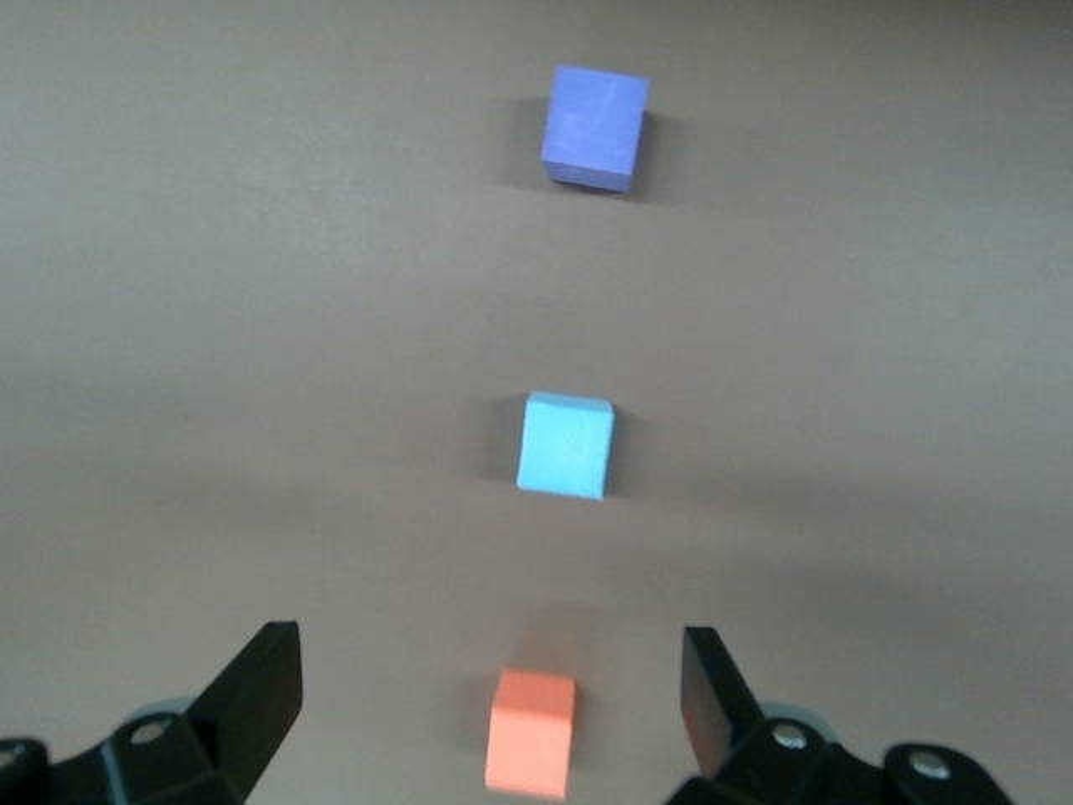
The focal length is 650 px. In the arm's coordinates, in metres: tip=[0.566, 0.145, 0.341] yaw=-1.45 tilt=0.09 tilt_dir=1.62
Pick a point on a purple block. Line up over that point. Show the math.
Purple block: at (596, 128)
Where the gripper would land: (558, 447)
Gap right in the image ≈ 0.026 m
Gap up in the image ≈ 0.208 m
Image right, in the arm's axes = (cos(yaw), sin(yaw)) = (cos(-1.45), sin(-1.45)) = (0.121, -0.993)
Image up, in the arm's axes = (-sin(yaw), cos(yaw)) = (0.993, 0.121)
Move = gap right · image right + gap up · image up = 0.026 · (0.121, -0.993) + 0.208 · (0.993, 0.121) = (0.210, -0.001) m
New position = tip + move = (0.566, 0.145) + (0.210, -0.001) = (0.776, 0.144) m
Distance to move = √(0.210² + (-0.001)²) = 0.210 m
Already lined up (within 0.02 m)? 0.210 ≥ 0.02, so no
